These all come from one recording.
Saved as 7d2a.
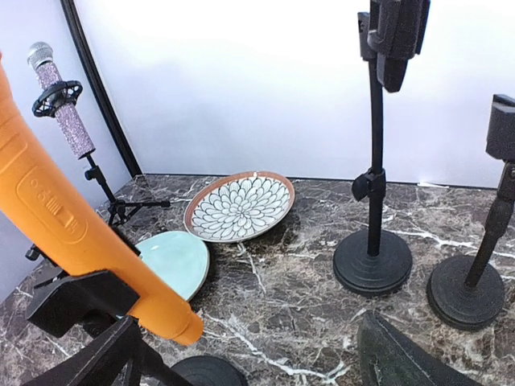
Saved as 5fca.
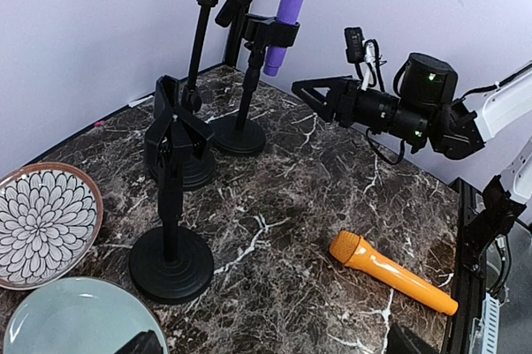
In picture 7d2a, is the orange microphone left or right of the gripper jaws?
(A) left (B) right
A
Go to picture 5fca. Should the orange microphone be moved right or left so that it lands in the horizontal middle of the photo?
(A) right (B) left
B
